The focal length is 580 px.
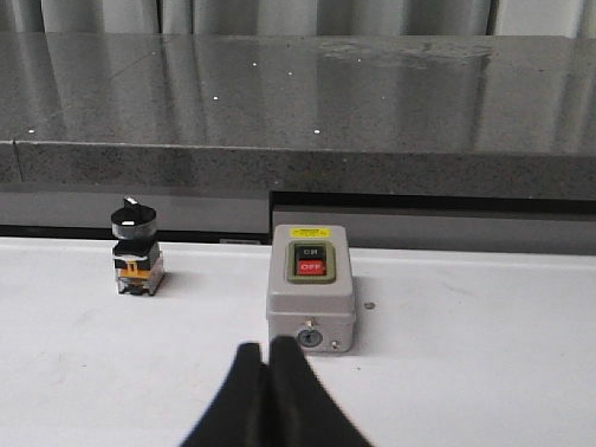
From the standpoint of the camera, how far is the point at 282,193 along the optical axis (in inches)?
20.87

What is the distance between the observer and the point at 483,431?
1.130 feet

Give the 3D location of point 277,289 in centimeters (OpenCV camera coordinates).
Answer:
(-1.4, 4.3, 38.3)

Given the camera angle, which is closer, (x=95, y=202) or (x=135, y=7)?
(x=95, y=202)

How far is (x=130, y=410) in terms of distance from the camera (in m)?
0.349

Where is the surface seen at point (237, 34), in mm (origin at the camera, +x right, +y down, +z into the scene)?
(-115, -354, 1092)

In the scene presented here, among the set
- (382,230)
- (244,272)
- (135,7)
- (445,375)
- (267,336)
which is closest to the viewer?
(445,375)

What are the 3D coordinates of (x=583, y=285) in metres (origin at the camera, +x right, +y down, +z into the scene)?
(0.231, 0.050, 0.492)

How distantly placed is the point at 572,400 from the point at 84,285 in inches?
14.24

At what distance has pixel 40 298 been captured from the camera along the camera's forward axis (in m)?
0.451

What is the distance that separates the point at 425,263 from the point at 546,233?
11.2cm

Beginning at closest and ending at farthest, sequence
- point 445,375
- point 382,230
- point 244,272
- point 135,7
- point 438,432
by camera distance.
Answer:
point 438,432 < point 445,375 < point 244,272 < point 382,230 < point 135,7

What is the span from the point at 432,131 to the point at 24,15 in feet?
2.821

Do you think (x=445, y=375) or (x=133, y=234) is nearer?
(x=445, y=375)

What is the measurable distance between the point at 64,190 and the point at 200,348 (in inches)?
8.61

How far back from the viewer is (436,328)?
433 mm

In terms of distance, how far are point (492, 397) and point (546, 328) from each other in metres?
0.096

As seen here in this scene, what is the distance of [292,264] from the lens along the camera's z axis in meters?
0.405

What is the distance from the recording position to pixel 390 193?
1.649 ft

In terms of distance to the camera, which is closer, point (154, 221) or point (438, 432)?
point (438, 432)

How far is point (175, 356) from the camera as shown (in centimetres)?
39.4

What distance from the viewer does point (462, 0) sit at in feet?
3.429

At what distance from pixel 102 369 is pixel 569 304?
13.80 inches
